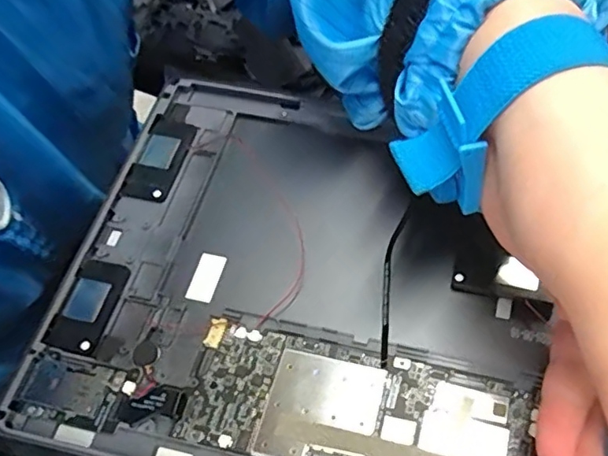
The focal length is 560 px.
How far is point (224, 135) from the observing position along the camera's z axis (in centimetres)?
26.6

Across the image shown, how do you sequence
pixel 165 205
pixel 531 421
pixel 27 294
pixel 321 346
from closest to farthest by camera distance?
pixel 531 421 < pixel 321 346 < pixel 165 205 < pixel 27 294

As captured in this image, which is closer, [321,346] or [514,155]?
[514,155]

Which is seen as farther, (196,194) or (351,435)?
(196,194)

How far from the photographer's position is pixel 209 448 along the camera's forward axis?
192 mm

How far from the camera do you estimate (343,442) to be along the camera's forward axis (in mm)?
184

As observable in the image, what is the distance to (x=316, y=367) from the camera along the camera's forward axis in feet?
0.66

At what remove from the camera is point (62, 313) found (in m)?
0.23

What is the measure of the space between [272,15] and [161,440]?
0.677 ft

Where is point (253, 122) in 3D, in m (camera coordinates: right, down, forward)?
(-0.021, -0.046, 0.268)

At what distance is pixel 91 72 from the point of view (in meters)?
0.29

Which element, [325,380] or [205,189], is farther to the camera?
[205,189]

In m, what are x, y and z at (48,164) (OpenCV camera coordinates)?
(-0.104, -0.024, 0.257)

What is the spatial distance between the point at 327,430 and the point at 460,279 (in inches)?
2.95

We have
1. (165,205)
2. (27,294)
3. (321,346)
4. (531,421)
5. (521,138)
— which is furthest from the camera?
(27,294)

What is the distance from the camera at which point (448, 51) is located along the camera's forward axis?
6.65 inches

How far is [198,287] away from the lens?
0.23 m

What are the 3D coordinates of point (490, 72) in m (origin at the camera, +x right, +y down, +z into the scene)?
(0.051, -0.042, 0.153)

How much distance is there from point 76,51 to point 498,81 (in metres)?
0.20

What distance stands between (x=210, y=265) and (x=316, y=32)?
0.316ft

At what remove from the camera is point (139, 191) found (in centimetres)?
25.5

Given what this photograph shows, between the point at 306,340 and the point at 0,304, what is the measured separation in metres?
0.15
